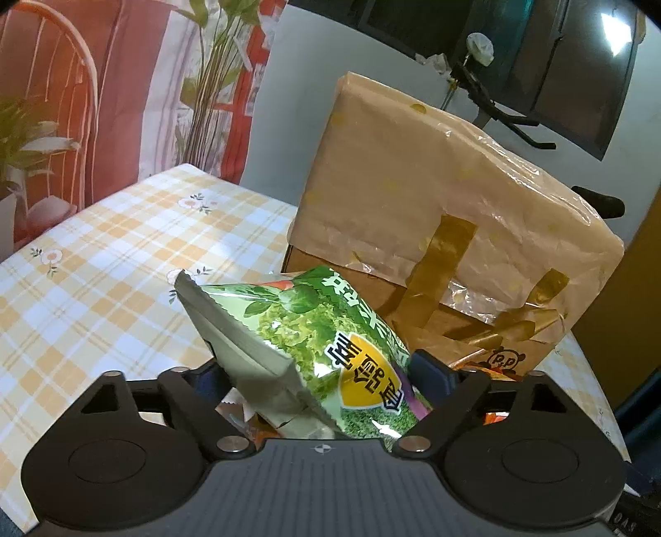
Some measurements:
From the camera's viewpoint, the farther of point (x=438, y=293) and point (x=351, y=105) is point (x=438, y=293).
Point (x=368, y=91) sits 16.5 centimetres from the camera.
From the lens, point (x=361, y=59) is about 103.9 centimetres away.
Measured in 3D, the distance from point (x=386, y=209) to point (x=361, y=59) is 121.5 centimetres.
